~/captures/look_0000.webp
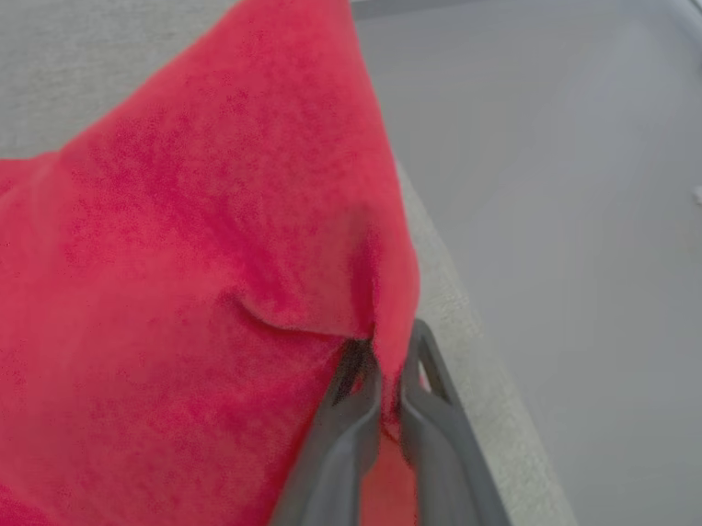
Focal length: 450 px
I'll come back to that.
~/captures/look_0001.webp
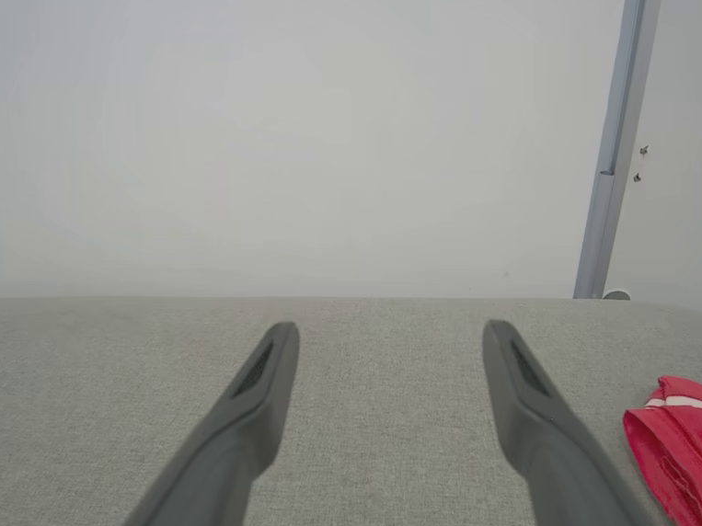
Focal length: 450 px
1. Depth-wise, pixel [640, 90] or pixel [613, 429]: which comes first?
pixel [613, 429]
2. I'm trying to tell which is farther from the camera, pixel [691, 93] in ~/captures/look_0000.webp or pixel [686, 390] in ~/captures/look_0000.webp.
pixel [691, 93] in ~/captures/look_0000.webp
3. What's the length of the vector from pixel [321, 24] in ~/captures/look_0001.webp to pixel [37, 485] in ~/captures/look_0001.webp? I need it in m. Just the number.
0.519
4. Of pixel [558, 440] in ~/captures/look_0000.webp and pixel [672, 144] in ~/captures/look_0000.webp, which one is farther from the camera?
pixel [672, 144] in ~/captures/look_0000.webp
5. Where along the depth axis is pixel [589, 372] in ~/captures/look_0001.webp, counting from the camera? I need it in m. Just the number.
0.350
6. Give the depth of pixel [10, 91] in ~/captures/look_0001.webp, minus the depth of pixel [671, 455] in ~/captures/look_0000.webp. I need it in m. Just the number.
0.080
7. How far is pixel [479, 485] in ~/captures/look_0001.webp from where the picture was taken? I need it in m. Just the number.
0.266
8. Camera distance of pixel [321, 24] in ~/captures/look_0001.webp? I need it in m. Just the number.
0.542
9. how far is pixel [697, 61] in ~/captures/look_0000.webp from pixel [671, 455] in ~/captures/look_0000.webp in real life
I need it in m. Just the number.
0.703
